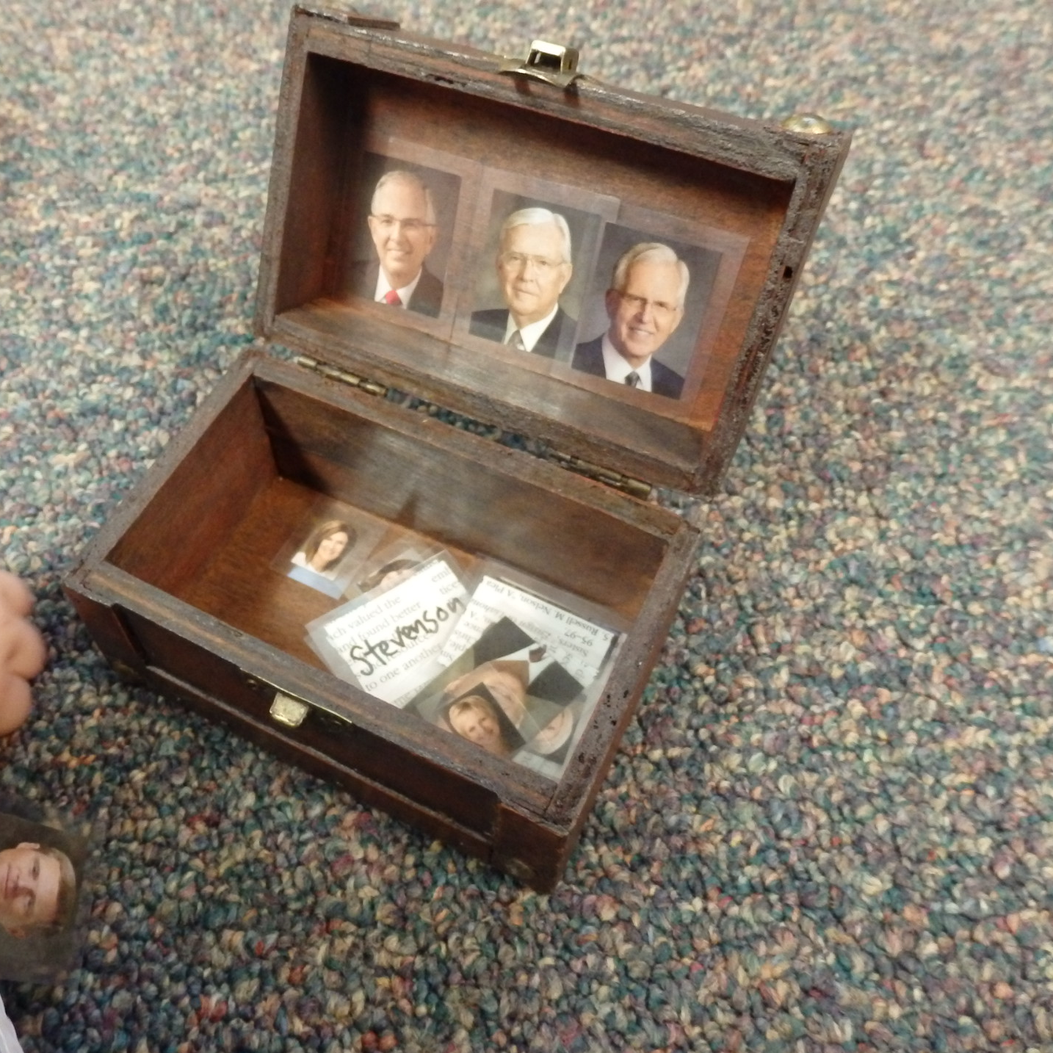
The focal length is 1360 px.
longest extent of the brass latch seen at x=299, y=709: 26mm
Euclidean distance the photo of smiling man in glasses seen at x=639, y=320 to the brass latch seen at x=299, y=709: 124mm
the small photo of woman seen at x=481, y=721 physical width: 22mm
